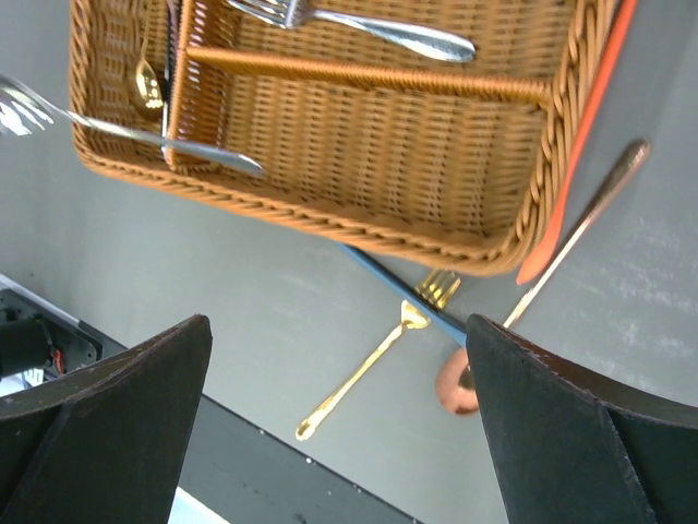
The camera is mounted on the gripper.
(1) is it lined up with the silver fork seen at <437, 44> within 2.6 cm or not
Solution: No.
(2) Do we move right or left to line up with the gold fork seen at <440, 286>?
Solution: right
(3) In gripper-forward terms, how far away is the gold fork seen at <440, 286> from the tips in cm?
Solution: 10.8
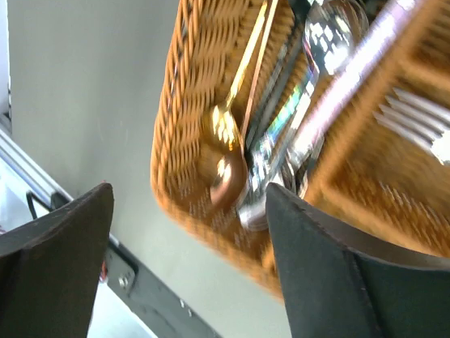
(4) Do we move right or left to line up with the silver fork?
Solution: right
(5) In gripper-forward terms, how far away is the silver fork from the tips in cm?
Solution: 5.7
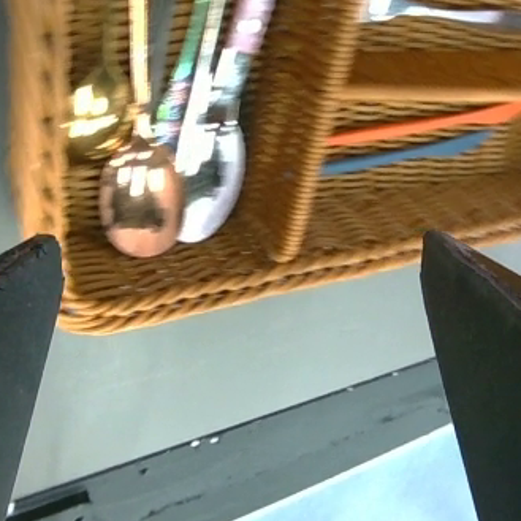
(6) Do we move right or left to line up with the orange stick seen at <499, 113>?
Solution: right
(7) In gripper-forward terms, how far away is the blue utensil seen at <450, 148> from the tips in cm?
Solution: 19.3
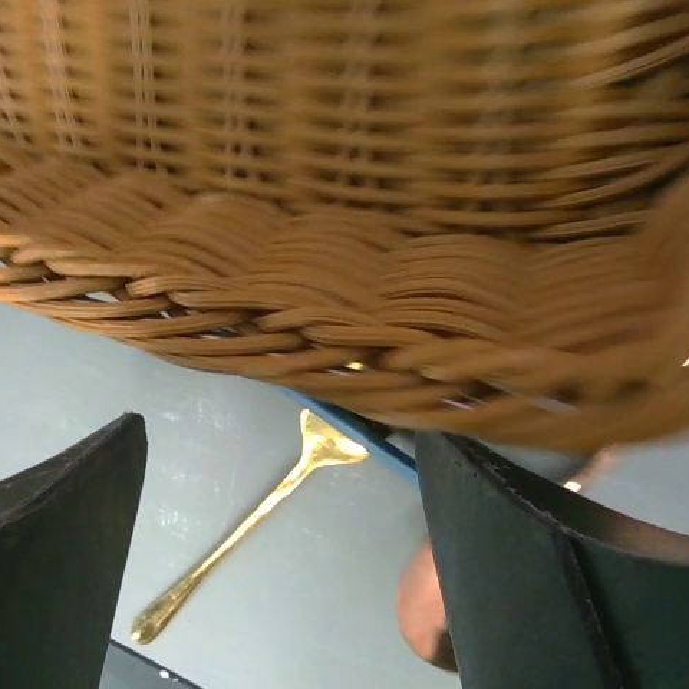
(8) Do we move right or left to line up with the gold fork?
Solution: right
(9) In gripper-forward terms, how far away is the gold fork from the tips in cm?
Solution: 0.7
